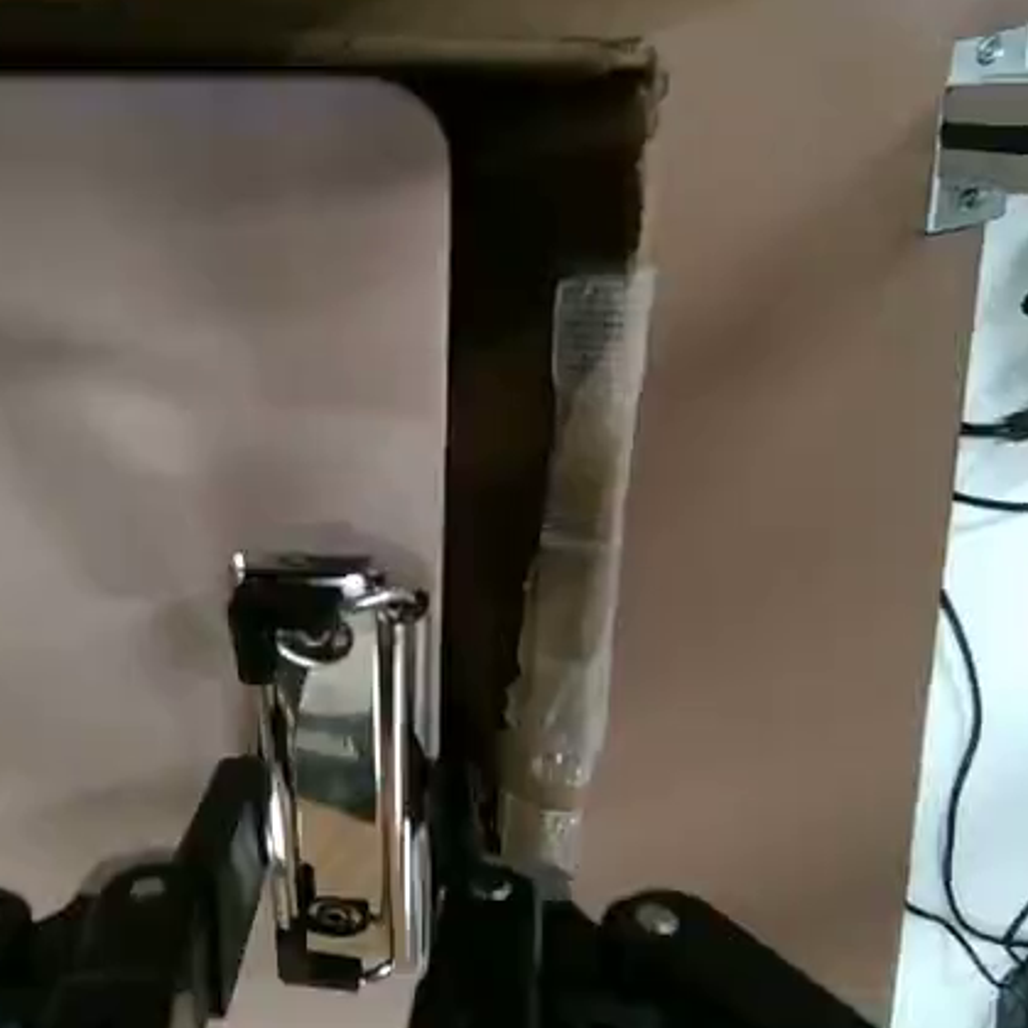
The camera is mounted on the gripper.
Operator: What's the minimum gripper opening that fits around the shiny silver metal clip? Answer in a sentence.
Robot: The shiny silver metal clip is approximately 2.6cm in width.
Operator: Range to the shiny silver metal clip? Answer in a sentence.
Robot: Seen from the camera, the shiny silver metal clip lies at a depth of 13.9cm.
